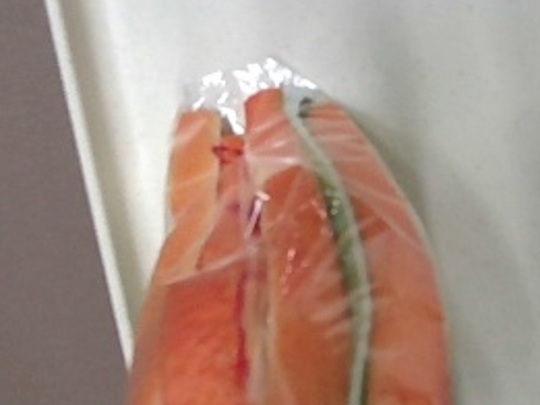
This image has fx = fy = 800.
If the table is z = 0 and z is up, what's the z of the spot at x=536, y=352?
Its height is 0.0 inches.
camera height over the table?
It's 7.7 inches up.
